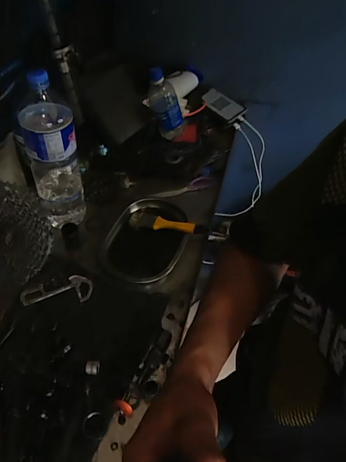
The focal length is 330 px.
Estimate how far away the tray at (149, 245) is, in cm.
68.3
